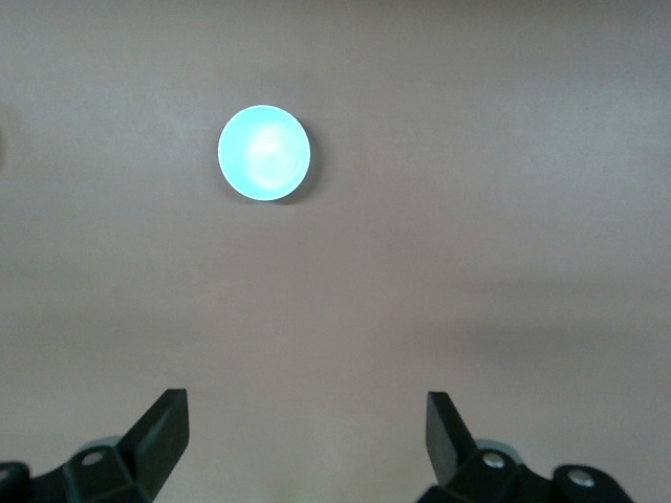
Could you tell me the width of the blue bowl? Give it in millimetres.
122 mm
